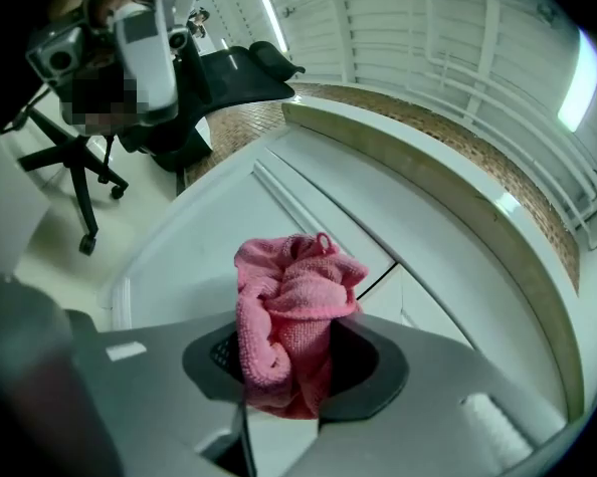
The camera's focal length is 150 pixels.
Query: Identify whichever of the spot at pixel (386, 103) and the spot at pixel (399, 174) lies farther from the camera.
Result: The spot at pixel (386, 103).
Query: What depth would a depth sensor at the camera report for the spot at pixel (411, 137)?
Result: 13.2 centimetres.
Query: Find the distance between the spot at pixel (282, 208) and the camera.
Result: 19.2 centimetres.
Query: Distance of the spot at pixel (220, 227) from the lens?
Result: 20.3 centimetres.
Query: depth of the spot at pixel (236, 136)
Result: 142.7 centimetres.
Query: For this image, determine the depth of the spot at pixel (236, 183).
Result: 23.7 centimetres.
